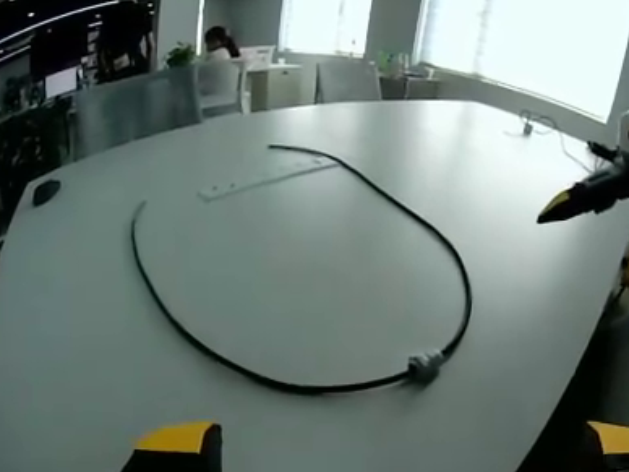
measured distance the surface at (483, 111) to the surface at (438, 302) - 1.74 m
measured distance the surface at (577, 72) to the surface at (315, 60) - 3.20 m
measured distance the surface at (329, 164) to the surface at (326, 2) - 4.18 m
camera range to the surface at (329, 164) - 0.72 m
depth diff the surface at (396, 80) - the surface at (483, 111) - 0.81 m
the surface at (438, 302) distance from lens - 0.36 m
which farther the surface at (577, 72) vs the surface at (315, 60) - the surface at (315, 60)
depth of the surface at (326, 2) - 3.74 m
